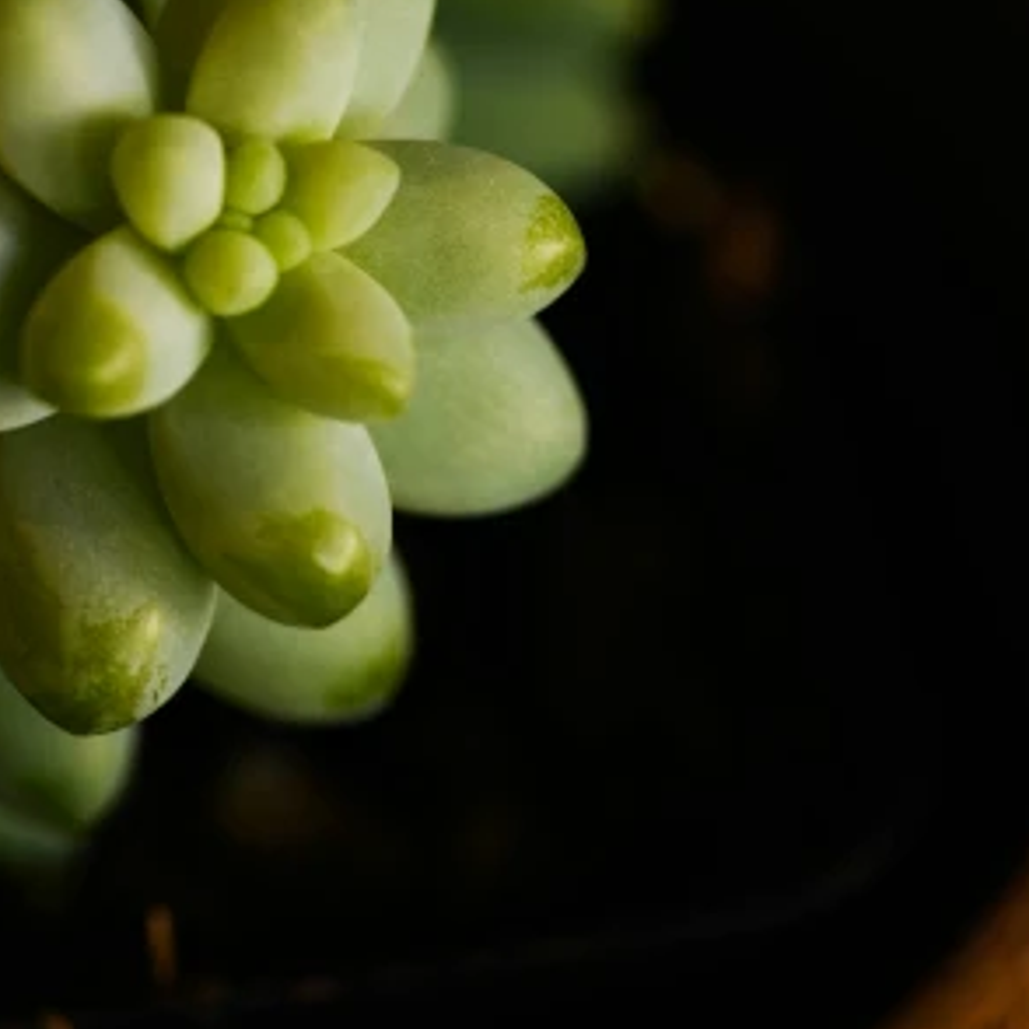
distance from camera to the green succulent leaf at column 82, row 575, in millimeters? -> 230
